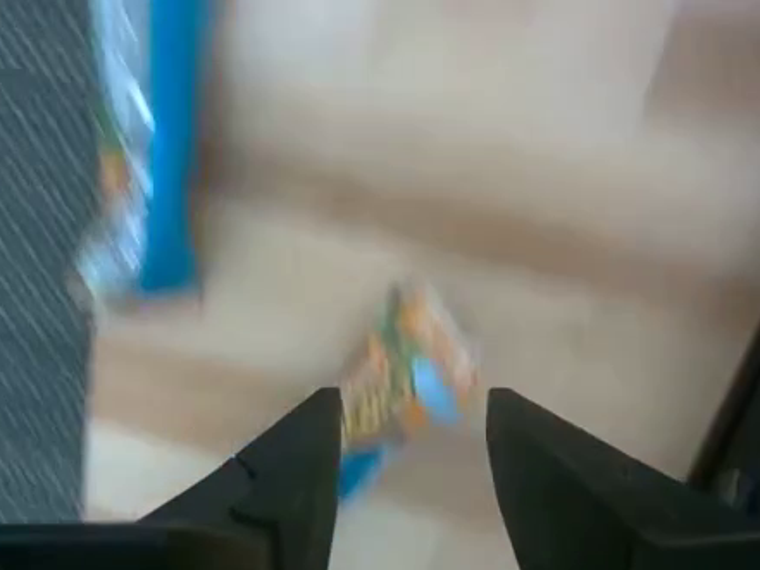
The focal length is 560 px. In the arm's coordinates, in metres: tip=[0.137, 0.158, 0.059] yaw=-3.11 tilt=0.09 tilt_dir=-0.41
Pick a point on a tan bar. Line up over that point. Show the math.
Tan bar: pixel (395, 388)
Where the gripper would land: (414, 297)
Error right in the picture: about -0.005 m
Error up in the picture: about -0.028 m
Picture right, in the arm's axes = (cos(yaw), sin(yaw)) = (cos(-3.11), sin(-3.11)) = (-1.000, -0.032)
Picture up, in the arm's axes = (-sin(yaw), cos(yaw)) = (0.032, -1.000)
Move = error right * picture right + error up * picture up = -0.005 * (-1.000, -0.032) + (-0.028) * (0.032, -1.000) = (0.004, 0.028) m
Goal = tip + move = (0.137, 0.158) + (0.004, 0.028) = (0.141, 0.186) m
Length of the move = sqrt(0.004^2 + 0.028^2) = 0.028 m
Already lined up (within 0.02 m)? 0.028 >= 0.02, so no
